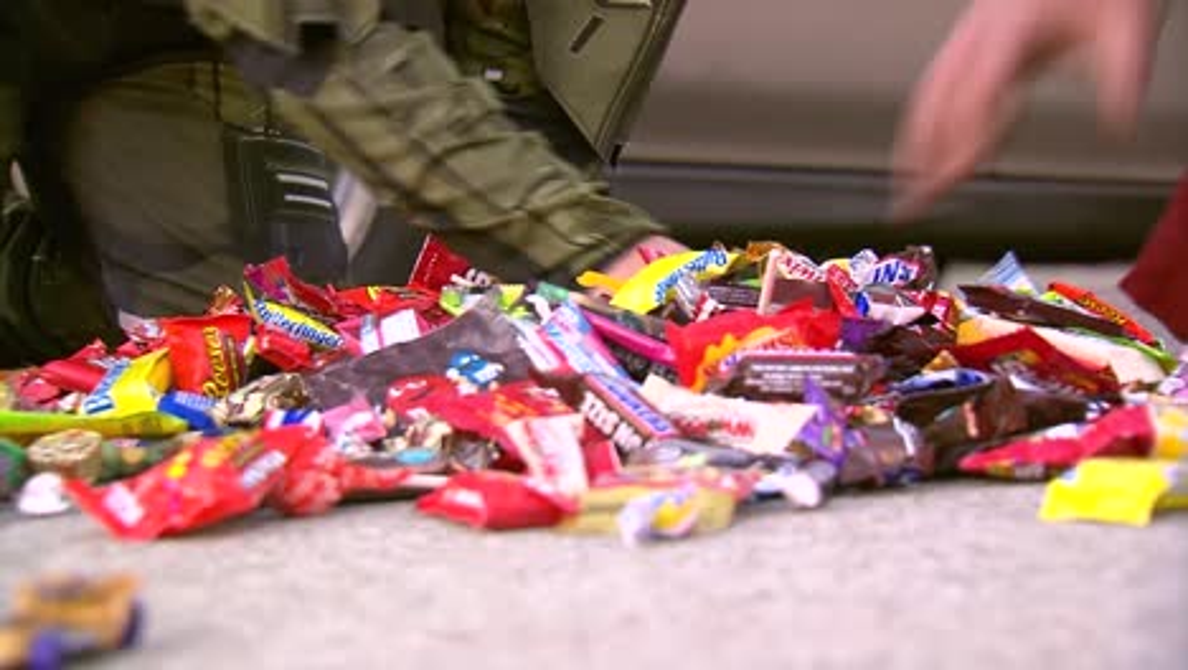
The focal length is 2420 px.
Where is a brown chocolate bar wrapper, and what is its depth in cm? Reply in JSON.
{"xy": [983, 417], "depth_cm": 130.3}
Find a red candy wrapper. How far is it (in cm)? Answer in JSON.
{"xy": [194, 486], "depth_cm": 119.8}
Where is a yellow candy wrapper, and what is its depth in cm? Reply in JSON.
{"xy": [651, 511], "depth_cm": 117.1}
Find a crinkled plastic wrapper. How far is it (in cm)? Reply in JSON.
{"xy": [427, 359], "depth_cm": 143.8}
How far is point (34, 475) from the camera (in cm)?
132.9
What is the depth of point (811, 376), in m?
1.330
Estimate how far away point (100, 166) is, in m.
1.963
